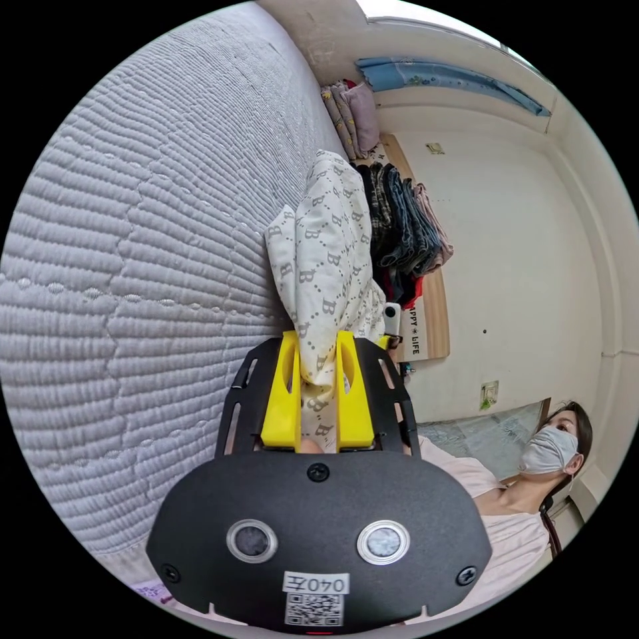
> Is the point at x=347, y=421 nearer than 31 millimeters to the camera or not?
no
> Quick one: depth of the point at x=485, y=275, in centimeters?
104.6
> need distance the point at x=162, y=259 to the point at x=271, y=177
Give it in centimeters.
17.5
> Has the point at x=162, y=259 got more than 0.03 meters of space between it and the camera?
yes
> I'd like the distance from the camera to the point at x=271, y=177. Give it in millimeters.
172
